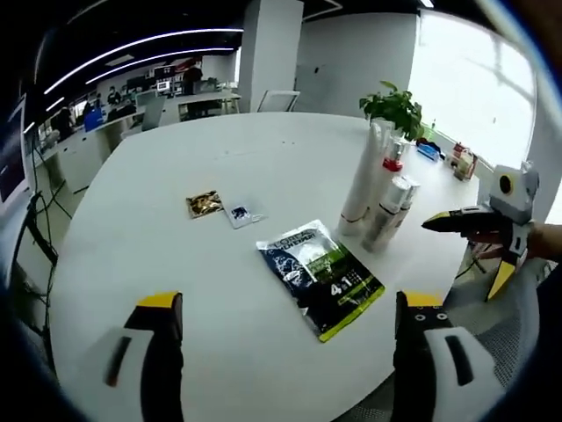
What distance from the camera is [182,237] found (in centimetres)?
25.7

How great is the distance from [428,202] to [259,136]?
612 millimetres

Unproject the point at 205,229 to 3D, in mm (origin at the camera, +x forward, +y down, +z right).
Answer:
(276, 31, -125)

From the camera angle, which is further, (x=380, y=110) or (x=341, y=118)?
(x=341, y=118)

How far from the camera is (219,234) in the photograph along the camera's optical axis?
10.75 inches

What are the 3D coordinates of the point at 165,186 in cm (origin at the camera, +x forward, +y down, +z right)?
(35.5, -5.4, -26.9)

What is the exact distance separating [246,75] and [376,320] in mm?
3146

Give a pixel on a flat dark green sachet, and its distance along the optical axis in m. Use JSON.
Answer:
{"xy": [320, 277], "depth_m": 0.227}

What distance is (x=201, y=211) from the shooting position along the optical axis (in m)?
0.306

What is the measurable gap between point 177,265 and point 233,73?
18.197 ft

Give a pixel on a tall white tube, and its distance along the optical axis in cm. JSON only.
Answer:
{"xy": [359, 180], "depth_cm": 23.3}

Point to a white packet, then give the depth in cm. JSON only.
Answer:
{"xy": [239, 214], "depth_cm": 31.3}

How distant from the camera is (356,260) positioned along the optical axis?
0.827 ft

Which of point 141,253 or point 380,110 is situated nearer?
point 141,253

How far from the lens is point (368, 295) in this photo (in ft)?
0.687

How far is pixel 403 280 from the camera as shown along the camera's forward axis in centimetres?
22.9

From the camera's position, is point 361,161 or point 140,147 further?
point 140,147

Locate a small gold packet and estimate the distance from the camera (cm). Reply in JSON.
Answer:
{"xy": [205, 205], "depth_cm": 32.1}

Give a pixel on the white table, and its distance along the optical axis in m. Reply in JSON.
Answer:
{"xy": [132, 255], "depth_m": 0.212}

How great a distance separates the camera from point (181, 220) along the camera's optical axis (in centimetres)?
28.6

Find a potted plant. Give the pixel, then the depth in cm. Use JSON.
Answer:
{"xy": [395, 111], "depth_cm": 69.6}

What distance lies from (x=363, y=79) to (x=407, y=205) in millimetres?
2830

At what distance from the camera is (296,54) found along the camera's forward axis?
216.8 centimetres
